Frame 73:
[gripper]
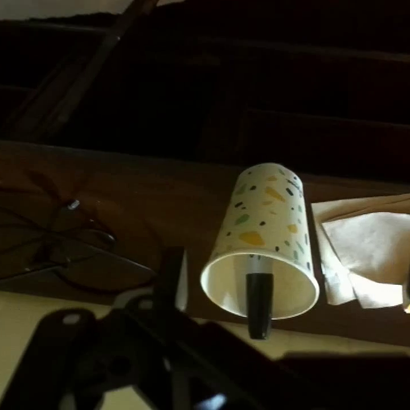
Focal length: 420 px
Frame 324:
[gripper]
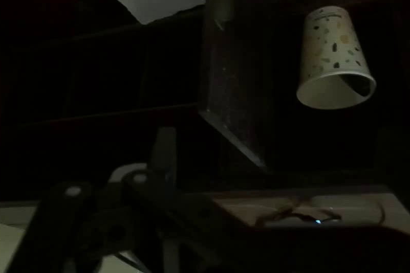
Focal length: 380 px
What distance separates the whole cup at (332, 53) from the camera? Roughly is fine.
The depth at the whole cup at (332, 53) is 0.43 meters.
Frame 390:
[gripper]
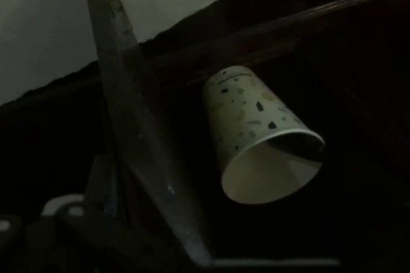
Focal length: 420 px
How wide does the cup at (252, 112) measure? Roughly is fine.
From the image, the width of the cup at (252, 112) is estimated at 0.08 meters.
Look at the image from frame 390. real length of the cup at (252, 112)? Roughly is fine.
The longest measurement of the cup at (252, 112) is around 0.12 meters.
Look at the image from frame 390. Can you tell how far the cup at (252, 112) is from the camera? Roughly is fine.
The range from the camera to the cup at (252, 112) is 0.35 meters.
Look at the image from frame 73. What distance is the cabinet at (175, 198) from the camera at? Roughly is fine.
The range from the camera to the cabinet at (175, 198) is 0.42 meters.
